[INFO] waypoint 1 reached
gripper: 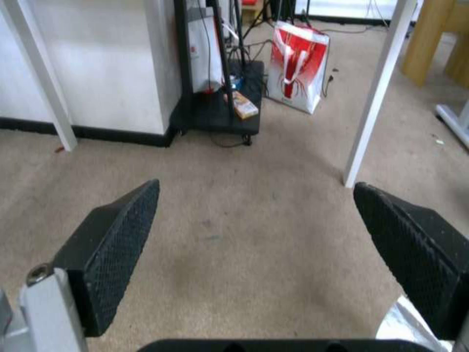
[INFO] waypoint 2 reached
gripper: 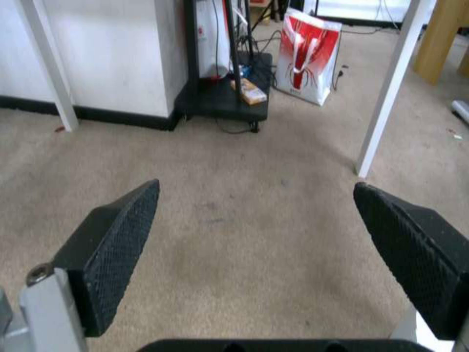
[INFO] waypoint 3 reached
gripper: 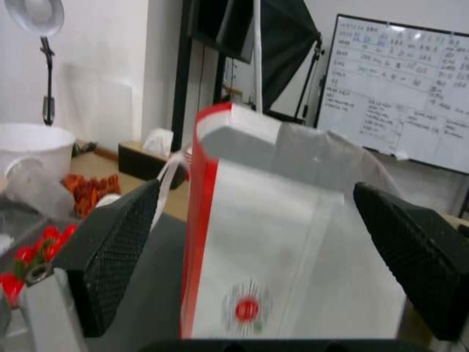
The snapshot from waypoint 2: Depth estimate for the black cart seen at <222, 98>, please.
109.2 centimeters.
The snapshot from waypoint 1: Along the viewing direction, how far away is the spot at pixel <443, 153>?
109.5 centimeters.
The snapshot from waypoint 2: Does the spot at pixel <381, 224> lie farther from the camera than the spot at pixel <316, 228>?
No.
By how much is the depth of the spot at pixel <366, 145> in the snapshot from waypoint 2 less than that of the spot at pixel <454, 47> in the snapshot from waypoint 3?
118.0 centimeters.
